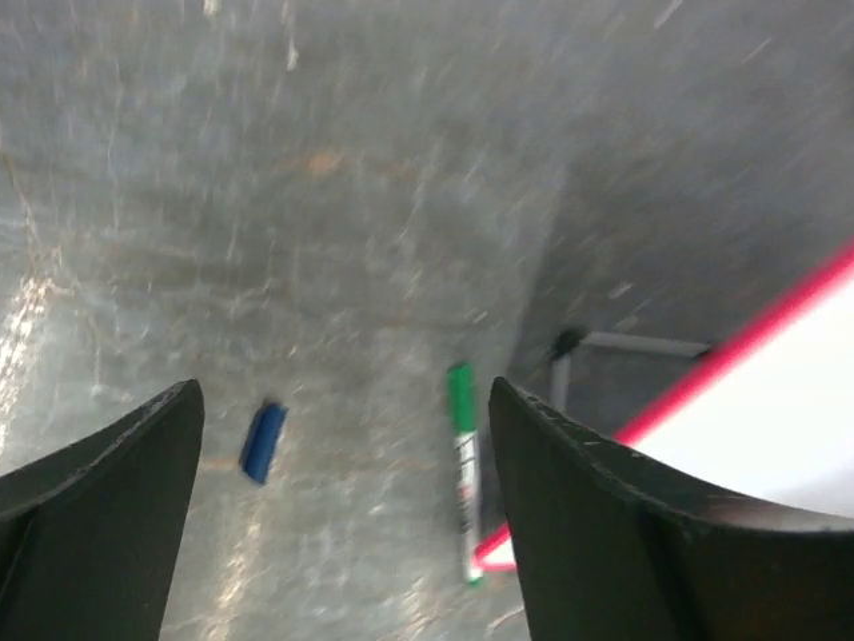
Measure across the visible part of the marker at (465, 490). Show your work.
True span ≈ 13.8 cm
Endpoints: (460, 363), (469, 581)
Apparent span = √((469 - 460)² + (581 - 363)²) = 218 px
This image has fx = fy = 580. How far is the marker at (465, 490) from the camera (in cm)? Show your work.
Distance = focal length × true span / apparent span = 580 × 13.8 / 218 = 36.7 cm
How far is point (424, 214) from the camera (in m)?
0.342
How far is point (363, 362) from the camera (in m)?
0.331
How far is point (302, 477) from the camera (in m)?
0.321
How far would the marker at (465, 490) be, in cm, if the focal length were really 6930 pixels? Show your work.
Distance = focal length × true span / apparent span = 6930 × 13.8 / 218 = 438.7 cm
